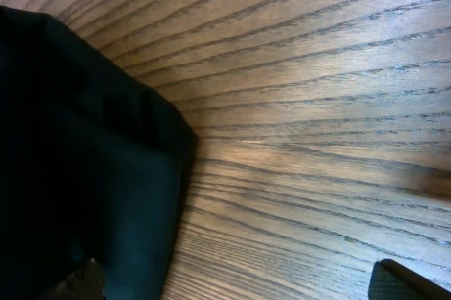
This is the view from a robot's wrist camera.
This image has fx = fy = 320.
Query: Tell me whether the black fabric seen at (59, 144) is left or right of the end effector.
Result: Left
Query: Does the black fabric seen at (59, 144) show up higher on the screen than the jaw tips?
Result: Yes
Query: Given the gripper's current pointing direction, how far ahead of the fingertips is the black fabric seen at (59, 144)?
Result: 0.069 m
